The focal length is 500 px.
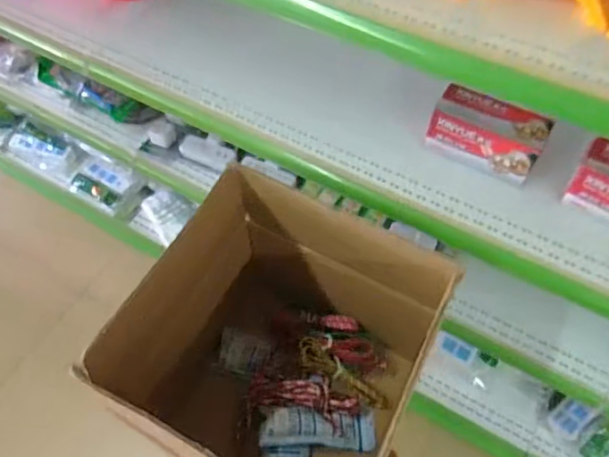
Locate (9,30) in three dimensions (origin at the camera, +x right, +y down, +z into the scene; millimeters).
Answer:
(-697, -467, 1192)

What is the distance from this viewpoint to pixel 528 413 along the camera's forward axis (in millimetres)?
1300

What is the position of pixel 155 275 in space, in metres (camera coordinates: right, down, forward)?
(-0.224, 0.071, 0.761)

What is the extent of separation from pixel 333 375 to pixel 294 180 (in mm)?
455

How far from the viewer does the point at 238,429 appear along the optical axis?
1.035 meters

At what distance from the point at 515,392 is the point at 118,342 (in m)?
1.029

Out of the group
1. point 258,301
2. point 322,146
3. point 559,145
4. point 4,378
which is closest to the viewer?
point 559,145

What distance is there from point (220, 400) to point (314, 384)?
213mm

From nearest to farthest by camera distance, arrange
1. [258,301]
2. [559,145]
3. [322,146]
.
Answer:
1. [559,145]
2. [322,146]
3. [258,301]

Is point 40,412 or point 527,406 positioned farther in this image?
point 40,412

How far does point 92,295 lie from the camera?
1645 millimetres

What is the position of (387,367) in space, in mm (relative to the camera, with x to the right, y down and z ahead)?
(176, 296, 1077)

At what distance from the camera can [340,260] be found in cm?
102.1

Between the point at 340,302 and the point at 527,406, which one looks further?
the point at 527,406

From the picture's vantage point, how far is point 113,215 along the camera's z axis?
1.684 meters

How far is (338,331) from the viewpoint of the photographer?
1.101 meters

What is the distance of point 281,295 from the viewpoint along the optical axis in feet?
3.695

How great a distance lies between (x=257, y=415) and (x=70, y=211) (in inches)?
43.15

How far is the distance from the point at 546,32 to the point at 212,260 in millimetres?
663

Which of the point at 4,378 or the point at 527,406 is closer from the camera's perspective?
the point at 527,406

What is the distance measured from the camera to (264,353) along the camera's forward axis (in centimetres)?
111.1

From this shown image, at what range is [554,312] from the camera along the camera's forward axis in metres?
1.101

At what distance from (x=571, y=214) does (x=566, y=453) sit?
2.458 ft
